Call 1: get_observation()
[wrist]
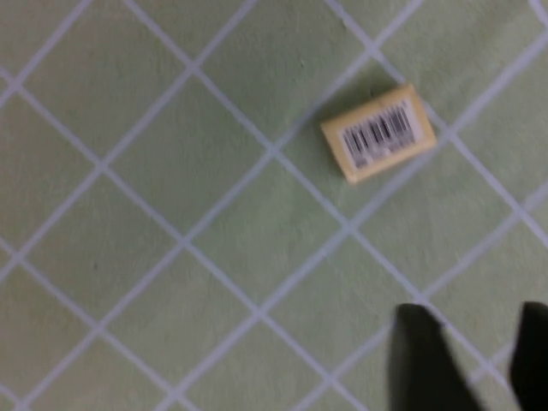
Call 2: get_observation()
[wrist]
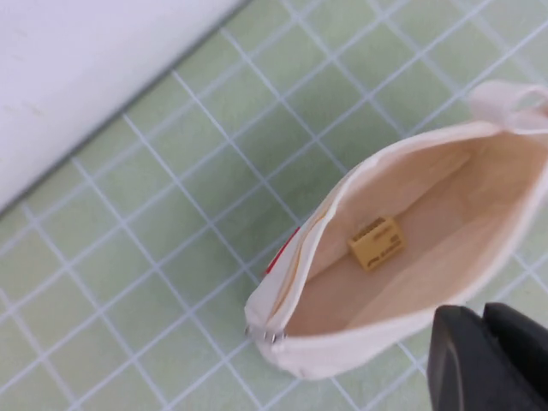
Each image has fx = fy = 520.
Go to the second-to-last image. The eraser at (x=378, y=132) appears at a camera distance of 18.6 cm.
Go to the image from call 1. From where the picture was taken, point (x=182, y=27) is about 19.3 cm away.
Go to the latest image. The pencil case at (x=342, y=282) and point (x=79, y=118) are 22.3 cm apart.
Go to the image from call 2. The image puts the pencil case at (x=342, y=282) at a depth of 36.8 cm.
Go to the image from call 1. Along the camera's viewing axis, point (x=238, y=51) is 19.5 cm out.
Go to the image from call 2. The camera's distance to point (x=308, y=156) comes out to 38.9 cm.
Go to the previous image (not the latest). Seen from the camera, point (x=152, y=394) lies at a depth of 23.0 cm.
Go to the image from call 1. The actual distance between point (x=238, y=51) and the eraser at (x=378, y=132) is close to 6.1 cm.
